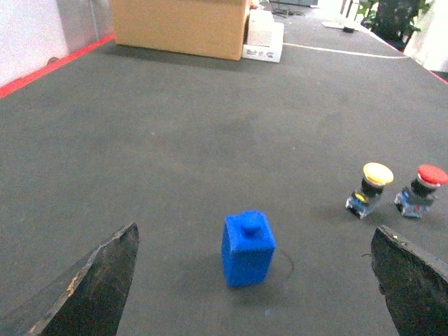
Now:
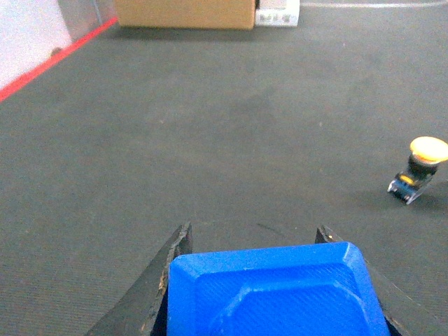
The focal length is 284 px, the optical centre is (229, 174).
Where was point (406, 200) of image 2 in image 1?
[359, 215]
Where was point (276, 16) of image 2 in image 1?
[261, 52]
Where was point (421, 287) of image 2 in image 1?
[365, 283]
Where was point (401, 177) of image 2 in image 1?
[355, 195]
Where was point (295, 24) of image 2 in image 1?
[277, 61]
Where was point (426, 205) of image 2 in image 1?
[376, 220]
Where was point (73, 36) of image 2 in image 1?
[70, 47]
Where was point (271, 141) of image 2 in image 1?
[250, 158]
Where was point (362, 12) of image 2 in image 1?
[336, 57]
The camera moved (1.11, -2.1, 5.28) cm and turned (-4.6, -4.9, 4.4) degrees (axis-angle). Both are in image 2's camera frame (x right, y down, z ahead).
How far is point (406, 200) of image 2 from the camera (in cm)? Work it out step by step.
Same point in image 1: (359, 215)
Lens distortion: small
With the camera's turn undone = (359, 215) rotated by (4.6, 4.9, -4.4) degrees = (391, 182)
Shift in y = 182 − 200 = -18 px
Pixels from centre = 182 − 174 = 8 px
Depth = (focal length × move down − pixels from centre × move ahead) / shift = (284 × (-2.1) − 8 × 5.28) / (-18) = (-596.4 − 42.24) / (-18) = -638.64 / (-18) = 35.5 cm
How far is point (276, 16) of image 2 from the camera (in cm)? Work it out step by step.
Same point in image 1: (261, 52)
Lens distortion: small
With the camera's turn undone = (261, 52) rotated by (4.6, 4.9, -4.4) degrees = (277, 19)
Shift in y = 19 − 16 = 3 px, too small to triangulate
Depth ≈ 90.9 cm
